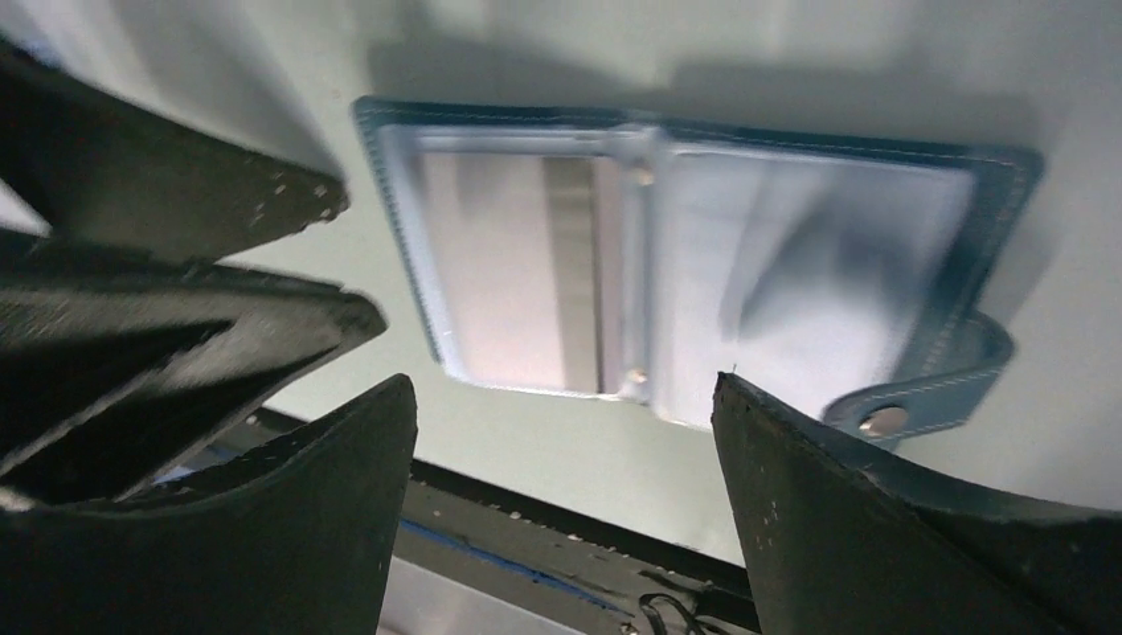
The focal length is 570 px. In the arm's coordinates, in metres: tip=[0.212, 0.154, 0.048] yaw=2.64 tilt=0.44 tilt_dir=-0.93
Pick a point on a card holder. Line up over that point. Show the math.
Card holder: pixel (645, 252)
Going straight down, the gripper lands at: (601, 321)
Error right in the picture ~ 0.010 m
Error up in the picture ~ 0.025 m
Picture right, in the arm's axes = (cos(yaw), sin(yaw)) = (cos(2.64), sin(2.64)) = (-0.877, 0.481)
Picture up, in the arm's axes = (-sin(yaw), cos(yaw)) = (-0.481, -0.877)
Move = error right * picture right + error up * picture up = 0.010 * (-0.877, 0.481) + 0.025 * (-0.481, -0.877) = (-0.021, -0.017) m
Target = tip + move = (0.212, 0.154) + (-0.021, -0.017) = (0.191, 0.137) m
Length of the move = sqrt((-0.021)**2 + (-0.017)**2) = 0.027 m
Lined up already (within 0.02 m)? 0.027 >= 0.02, so no
